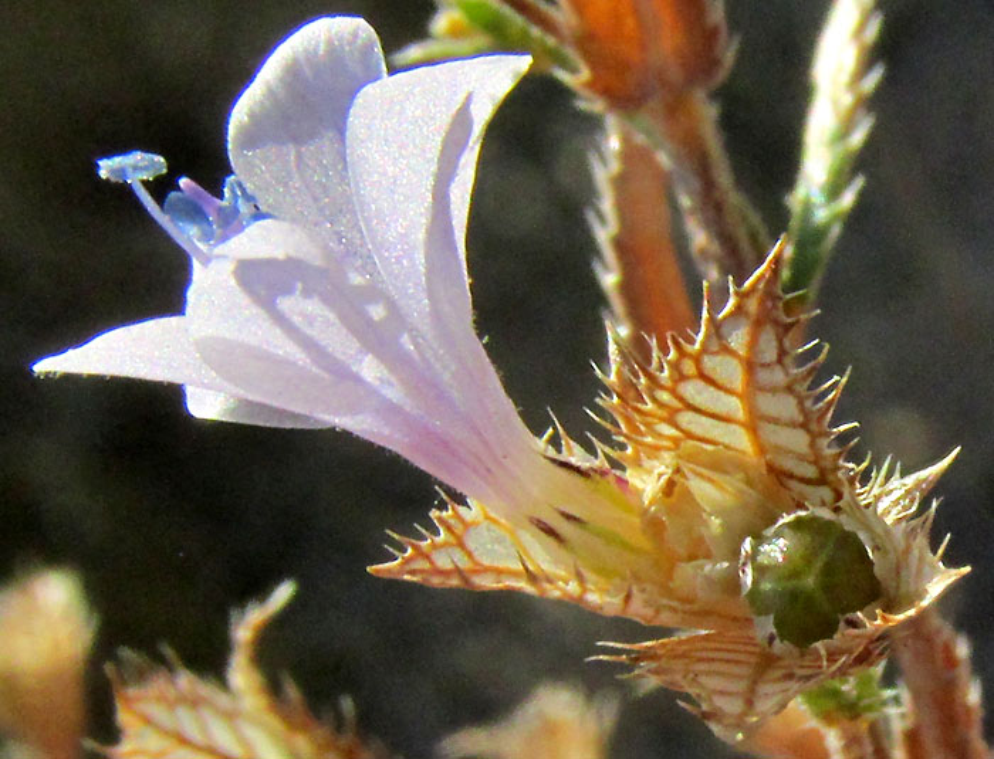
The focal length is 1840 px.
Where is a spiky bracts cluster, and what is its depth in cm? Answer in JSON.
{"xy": [706, 517], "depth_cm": 3.7}
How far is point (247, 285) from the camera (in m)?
0.035
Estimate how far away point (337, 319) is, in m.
0.036
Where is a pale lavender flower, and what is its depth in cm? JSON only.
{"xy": [337, 264], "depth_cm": 3.6}
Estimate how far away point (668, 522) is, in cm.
3.7
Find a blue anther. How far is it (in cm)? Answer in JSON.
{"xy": [131, 166], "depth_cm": 4.0}
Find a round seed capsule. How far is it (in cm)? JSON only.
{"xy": [810, 578], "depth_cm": 3.5}
